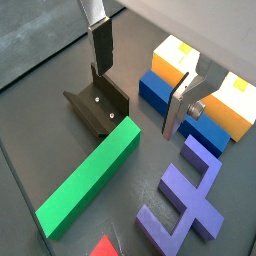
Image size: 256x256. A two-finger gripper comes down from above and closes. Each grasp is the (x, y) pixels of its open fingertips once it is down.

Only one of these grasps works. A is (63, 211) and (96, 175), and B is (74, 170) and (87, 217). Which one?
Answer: B

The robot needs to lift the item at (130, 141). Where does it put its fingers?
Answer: [[76, 166], [116, 185]]

